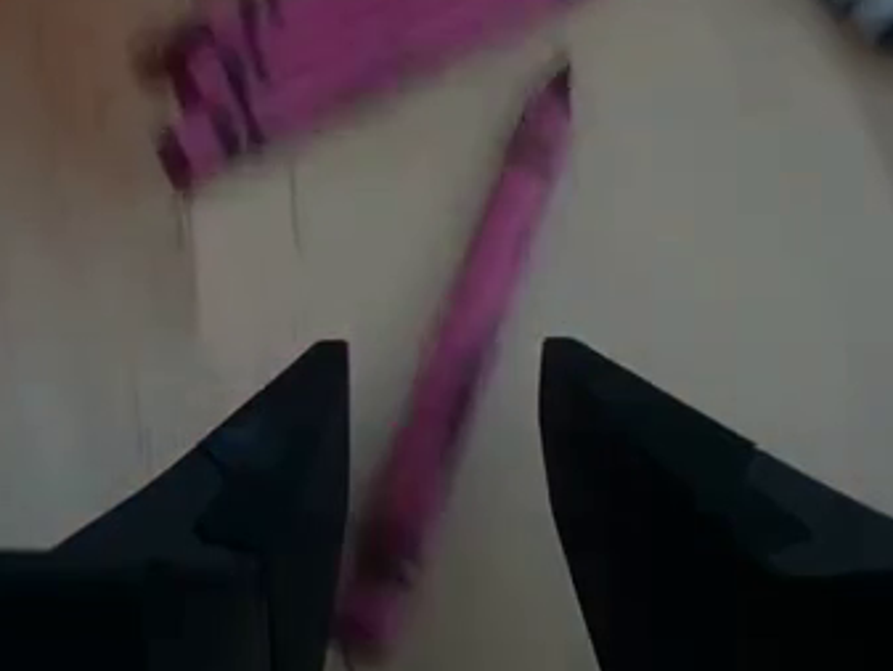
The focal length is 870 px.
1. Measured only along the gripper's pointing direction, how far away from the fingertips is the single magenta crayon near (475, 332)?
11mm
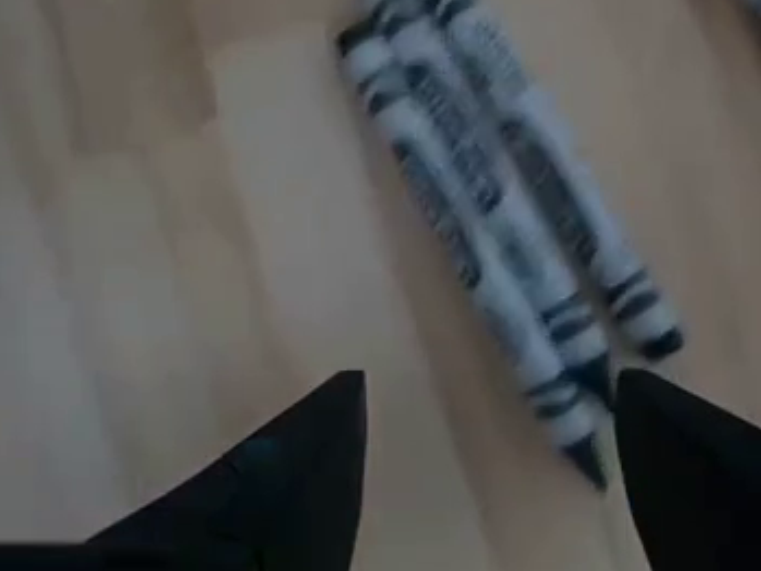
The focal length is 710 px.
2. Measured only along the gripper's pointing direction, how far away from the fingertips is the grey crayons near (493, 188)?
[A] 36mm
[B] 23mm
B
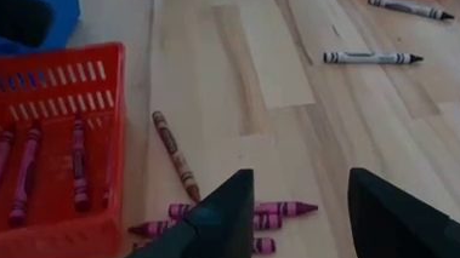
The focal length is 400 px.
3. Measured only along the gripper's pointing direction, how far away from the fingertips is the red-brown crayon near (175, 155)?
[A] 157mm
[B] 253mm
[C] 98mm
A
